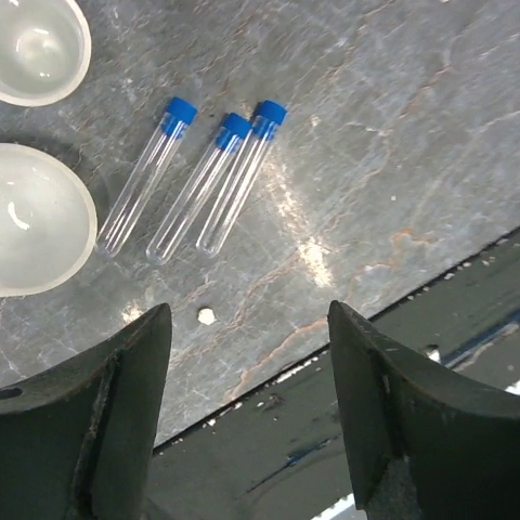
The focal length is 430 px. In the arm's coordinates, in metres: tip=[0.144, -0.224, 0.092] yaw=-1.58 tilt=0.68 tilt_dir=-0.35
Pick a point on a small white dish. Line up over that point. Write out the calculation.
Small white dish: pixel (11, 216)
Spot straight below the gripper: (210, 259)
Offset right in the picture: about -0.090 m
Offset up in the picture: about 0.029 m
Picture right, in the arm's axes = (cos(yaw), sin(yaw)) = (cos(-1.58), sin(-1.58)) = (-0.009, -1.000)
Picture up, in the arm's axes = (-sin(yaw), cos(yaw)) = (1.000, -0.009)
Move = offset right * picture right + offset up * picture up = -0.090 * (-0.009, -1.000) + 0.029 * (1.000, -0.009) = (0.030, 0.090) m
New position = tip + move = (0.144, -0.224) + (0.030, 0.090) = (0.174, -0.134) m
Distance to move = sqrt(0.030^2 + 0.090^2) = 0.095 m
Lined up already (within 0.02 m)? 0.095 >= 0.02, so no
